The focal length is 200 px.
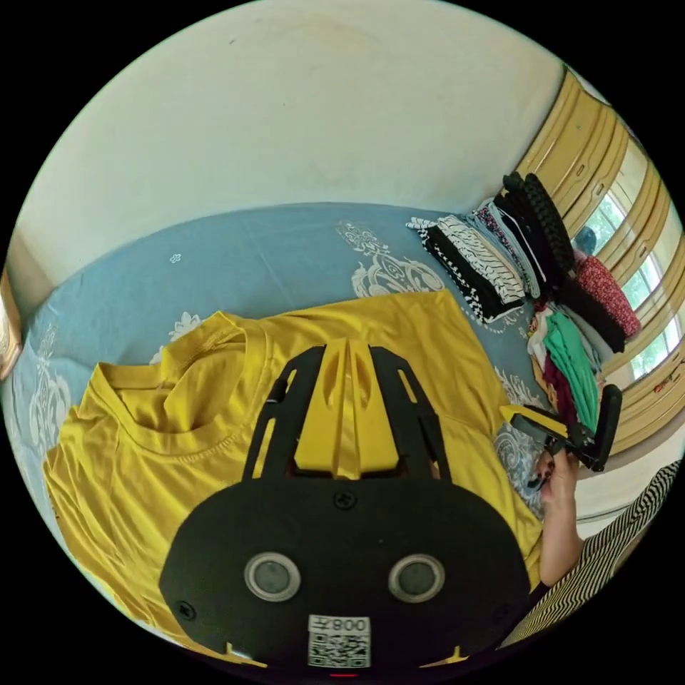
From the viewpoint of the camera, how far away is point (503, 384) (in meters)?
0.459

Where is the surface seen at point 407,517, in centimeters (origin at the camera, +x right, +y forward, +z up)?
(1.7, 4.2, -4.7)

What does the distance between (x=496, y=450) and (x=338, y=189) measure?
0.996 meters

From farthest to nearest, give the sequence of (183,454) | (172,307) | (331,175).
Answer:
1. (331,175)
2. (172,307)
3. (183,454)

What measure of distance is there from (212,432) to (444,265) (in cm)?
81.0

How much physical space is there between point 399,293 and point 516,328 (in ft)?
1.875

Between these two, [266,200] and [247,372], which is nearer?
[247,372]

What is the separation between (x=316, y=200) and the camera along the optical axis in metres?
0.643

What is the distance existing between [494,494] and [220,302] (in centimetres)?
69.0

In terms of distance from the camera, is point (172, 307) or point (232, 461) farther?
point (172, 307)

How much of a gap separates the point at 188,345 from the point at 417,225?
849 mm

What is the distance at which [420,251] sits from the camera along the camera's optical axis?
25.71 inches

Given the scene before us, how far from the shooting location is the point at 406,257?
23.78 inches

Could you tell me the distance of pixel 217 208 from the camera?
18.49 inches

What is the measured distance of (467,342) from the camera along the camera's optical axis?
0.483 m

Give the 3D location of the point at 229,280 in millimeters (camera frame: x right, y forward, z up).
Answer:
(-250, 380, 149)

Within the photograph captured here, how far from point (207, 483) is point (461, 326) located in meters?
0.660

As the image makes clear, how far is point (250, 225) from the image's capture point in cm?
47.9

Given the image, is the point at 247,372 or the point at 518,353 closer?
the point at 247,372

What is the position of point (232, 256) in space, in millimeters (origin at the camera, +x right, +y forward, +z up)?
(-270, 411, 224)

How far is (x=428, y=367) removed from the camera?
0.400 m

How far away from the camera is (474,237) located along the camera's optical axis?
2.538 ft

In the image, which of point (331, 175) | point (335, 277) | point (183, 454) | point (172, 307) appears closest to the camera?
point (183, 454)
